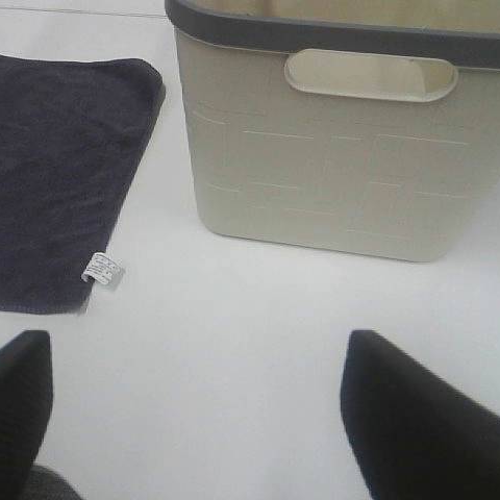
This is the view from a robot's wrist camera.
The approach-axis offset between the TCP and the beige basket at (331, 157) is 0.23 meters.
To bring the tool in line with the beige basket, nudge it right.
